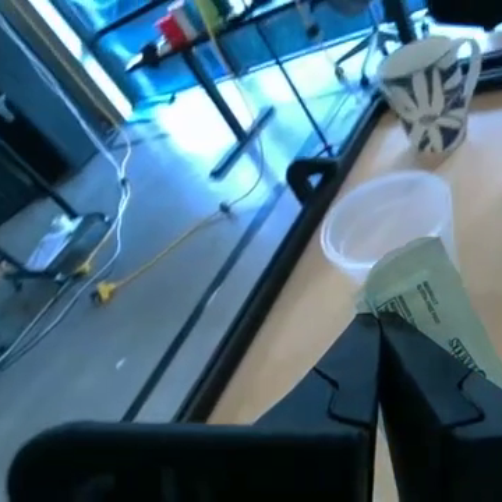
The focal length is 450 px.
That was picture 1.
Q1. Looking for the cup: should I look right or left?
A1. right

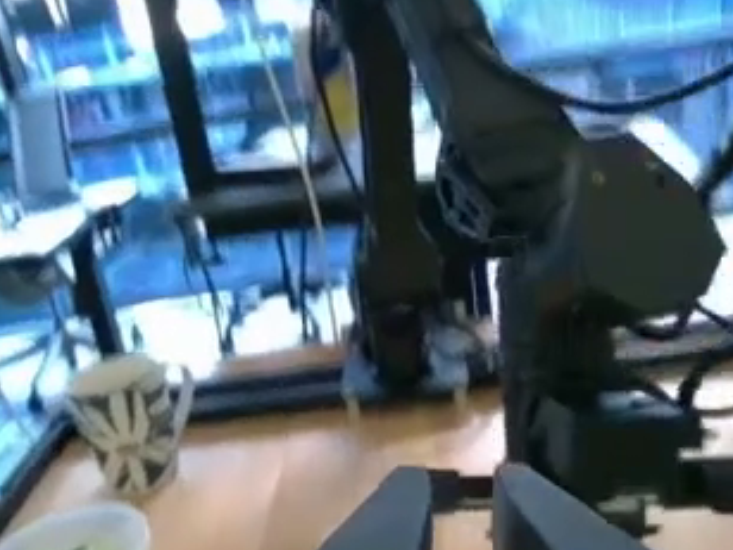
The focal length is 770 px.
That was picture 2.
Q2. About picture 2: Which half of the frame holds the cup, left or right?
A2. left

